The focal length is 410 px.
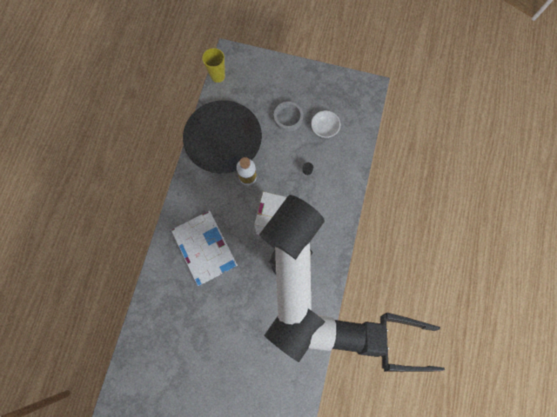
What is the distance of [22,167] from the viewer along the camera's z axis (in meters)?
1.924

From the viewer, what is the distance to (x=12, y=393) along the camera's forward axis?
1.690 metres

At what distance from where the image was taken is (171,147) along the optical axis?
6.415ft

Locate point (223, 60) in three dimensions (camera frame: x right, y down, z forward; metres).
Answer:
(-0.167, -0.450, 1.241)

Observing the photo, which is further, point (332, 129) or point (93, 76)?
point (93, 76)

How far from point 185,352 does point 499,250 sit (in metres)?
1.460

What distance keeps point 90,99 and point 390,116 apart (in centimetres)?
147.1

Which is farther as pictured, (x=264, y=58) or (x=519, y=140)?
(x=519, y=140)

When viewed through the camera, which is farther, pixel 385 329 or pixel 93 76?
pixel 93 76

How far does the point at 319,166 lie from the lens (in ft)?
4.171

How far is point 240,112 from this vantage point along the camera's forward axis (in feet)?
4.252

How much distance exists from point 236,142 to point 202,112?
0.144 meters

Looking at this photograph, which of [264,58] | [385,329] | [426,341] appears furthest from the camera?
[426,341]

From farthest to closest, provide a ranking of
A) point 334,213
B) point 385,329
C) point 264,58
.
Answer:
1. point 264,58
2. point 334,213
3. point 385,329

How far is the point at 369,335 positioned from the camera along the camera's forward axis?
77.4cm

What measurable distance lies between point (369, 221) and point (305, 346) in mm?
1212

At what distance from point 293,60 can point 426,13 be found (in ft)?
3.924

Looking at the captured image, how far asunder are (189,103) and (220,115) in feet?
2.573

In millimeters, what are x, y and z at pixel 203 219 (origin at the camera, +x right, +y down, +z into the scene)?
(-223, 32, 1215)

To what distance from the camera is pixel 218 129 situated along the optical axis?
1.293 metres

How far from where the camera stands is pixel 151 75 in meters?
2.046

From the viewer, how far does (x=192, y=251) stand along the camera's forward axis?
119.2 centimetres

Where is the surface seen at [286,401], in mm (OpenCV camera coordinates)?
(22, 525, 1109)
